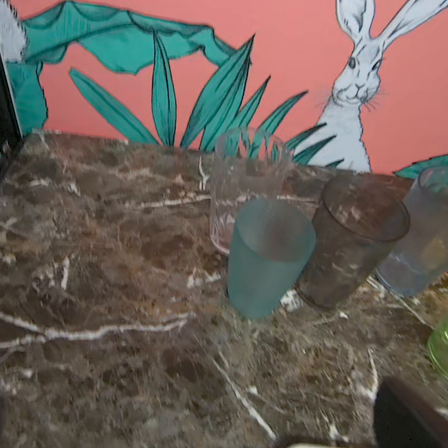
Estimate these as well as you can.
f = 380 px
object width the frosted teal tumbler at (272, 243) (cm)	6.9
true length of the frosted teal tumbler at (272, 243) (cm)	12.7
